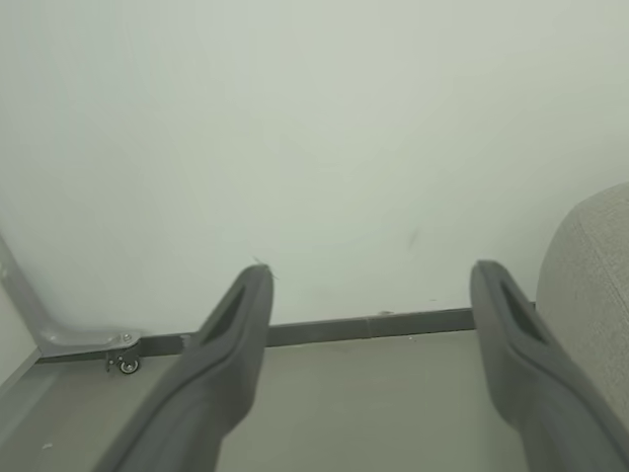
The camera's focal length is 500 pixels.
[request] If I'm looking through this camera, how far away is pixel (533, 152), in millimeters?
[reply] 736 millimetres or so.
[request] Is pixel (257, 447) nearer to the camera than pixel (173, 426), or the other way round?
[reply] Pixel (173, 426), by the look of it.
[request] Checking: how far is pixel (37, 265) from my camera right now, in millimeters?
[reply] 1020 millimetres from the camera.
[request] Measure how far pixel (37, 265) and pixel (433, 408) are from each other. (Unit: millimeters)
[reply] About 807 millimetres, straight-line.
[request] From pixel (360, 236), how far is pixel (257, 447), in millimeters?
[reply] Close to 385 millimetres.
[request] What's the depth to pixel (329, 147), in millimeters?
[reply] The depth is 799 millimetres.
